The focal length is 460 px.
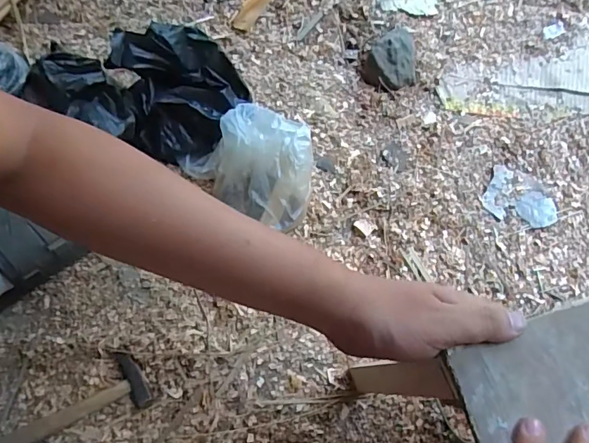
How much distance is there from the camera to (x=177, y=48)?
1.940 ft

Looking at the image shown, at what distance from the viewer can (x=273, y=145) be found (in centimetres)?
55.4

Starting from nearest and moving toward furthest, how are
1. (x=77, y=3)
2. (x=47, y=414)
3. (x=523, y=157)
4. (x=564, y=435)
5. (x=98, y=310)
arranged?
1. (x=564, y=435)
2. (x=47, y=414)
3. (x=98, y=310)
4. (x=523, y=157)
5. (x=77, y=3)

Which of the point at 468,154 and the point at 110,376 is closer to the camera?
the point at 110,376

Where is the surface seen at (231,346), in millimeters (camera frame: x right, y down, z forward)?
(-73, 147, 537)

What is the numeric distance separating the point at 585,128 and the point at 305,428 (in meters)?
0.59

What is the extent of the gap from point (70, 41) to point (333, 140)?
42.7 centimetres

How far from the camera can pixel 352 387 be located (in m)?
0.53

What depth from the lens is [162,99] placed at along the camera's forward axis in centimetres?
58.0

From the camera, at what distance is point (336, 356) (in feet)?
1.79

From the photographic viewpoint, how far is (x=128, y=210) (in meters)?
0.32

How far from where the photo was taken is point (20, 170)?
0.30 meters

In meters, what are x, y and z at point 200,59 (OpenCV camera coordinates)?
(-0.122, -0.210, 0.615)

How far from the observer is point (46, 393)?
0.51 m

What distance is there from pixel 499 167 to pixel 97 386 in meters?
0.60

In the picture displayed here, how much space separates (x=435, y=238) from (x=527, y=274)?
0.14 m

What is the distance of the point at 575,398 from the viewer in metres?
0.29

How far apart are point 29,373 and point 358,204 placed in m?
0.44

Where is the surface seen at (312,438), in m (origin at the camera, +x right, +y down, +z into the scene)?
(0.021, 0.244, 0.509)

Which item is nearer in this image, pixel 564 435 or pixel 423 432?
pixel 564 435

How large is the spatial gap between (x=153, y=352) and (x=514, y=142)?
0.57 metres

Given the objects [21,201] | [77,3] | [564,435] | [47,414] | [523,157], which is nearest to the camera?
[564,435]

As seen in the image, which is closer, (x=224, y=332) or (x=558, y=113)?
(x=224, y=332)
